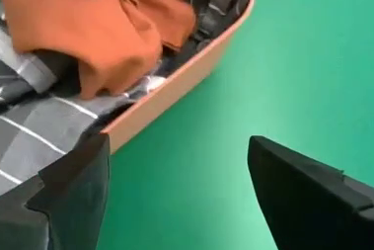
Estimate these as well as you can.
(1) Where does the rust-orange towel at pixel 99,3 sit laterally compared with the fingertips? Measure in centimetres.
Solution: Left 4.6 cm.
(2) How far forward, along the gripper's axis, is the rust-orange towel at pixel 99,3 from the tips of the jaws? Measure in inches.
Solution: About 5.0 in.
